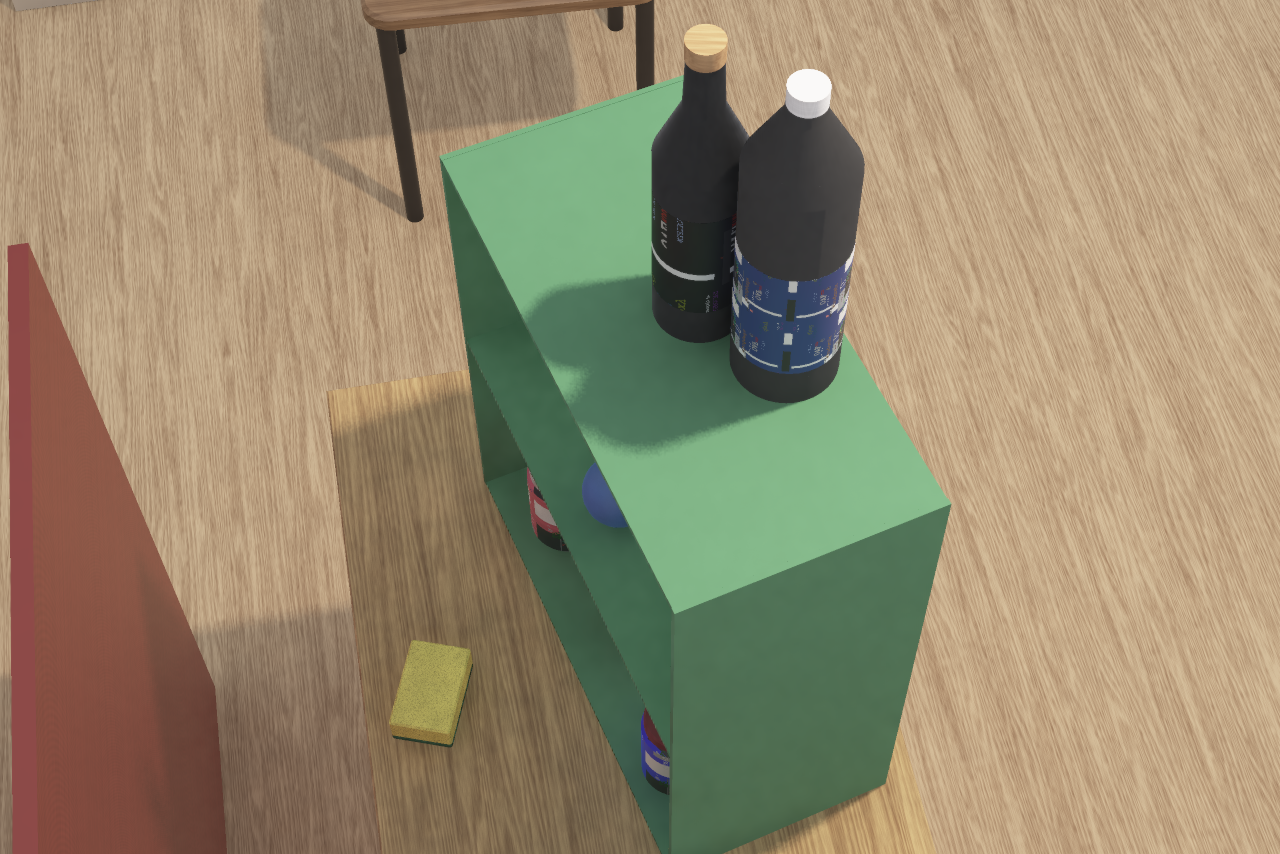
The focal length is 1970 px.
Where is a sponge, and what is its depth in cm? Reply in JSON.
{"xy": [431, 693], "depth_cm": 195.2}
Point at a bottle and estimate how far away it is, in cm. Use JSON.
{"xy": [696, 197], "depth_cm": 143.3}
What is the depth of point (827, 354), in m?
1.513
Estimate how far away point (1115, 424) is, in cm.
297.0
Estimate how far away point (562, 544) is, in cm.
205.6
